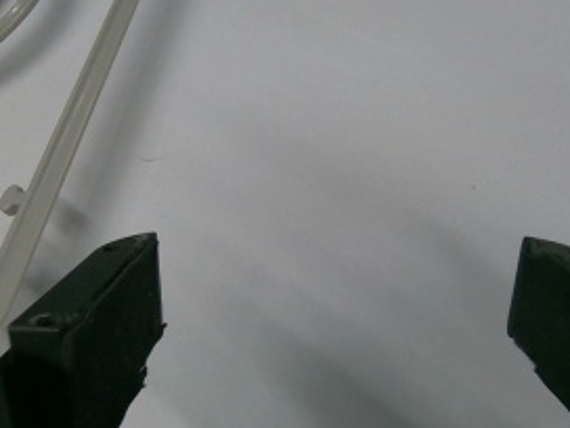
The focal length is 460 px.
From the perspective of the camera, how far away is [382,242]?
15.4cm

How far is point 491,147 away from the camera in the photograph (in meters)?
0.168

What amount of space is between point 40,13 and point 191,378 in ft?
0.665

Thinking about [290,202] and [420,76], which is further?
[420,76]

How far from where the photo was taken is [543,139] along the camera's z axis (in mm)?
168

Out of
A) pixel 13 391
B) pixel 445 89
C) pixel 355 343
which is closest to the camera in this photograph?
pixel 13 391

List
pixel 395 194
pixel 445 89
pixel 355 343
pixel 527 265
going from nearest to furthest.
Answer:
pixel 527 265 → pixel 355 343 → pixel 395 194 → pixel 445 89

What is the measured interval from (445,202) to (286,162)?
60mm

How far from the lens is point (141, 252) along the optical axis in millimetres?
86

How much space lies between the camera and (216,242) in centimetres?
16.0

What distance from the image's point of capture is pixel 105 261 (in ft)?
0.269

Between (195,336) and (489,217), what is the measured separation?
106 mm

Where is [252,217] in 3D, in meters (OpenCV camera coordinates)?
(-0.012, 0.001, 0.163)

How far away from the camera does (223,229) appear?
162mm

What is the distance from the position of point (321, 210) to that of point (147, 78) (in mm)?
103

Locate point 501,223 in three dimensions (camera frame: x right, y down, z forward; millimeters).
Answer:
(73, 3, 153)

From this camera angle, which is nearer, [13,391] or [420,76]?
[13,391]

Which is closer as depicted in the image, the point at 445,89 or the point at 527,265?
the point at 527,265

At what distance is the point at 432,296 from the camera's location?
0.143 metres

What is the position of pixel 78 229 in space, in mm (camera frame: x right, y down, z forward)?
(-76, 6, 168)

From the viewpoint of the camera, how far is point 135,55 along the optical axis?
0.691 feet

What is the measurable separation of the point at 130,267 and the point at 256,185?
0.304 feet

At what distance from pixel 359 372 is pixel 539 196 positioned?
3.46 inches
